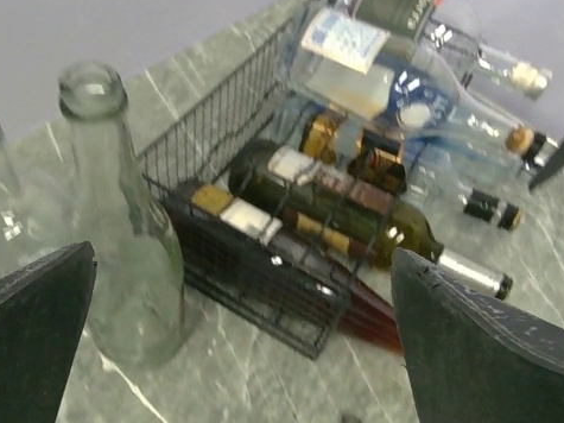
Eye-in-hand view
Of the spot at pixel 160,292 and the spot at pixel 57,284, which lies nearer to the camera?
spot at pixel 57,284
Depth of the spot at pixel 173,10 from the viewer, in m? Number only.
0.659
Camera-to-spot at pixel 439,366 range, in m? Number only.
0.113
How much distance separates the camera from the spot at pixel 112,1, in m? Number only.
0.578
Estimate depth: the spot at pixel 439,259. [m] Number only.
0.492
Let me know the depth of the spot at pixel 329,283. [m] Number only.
0.452
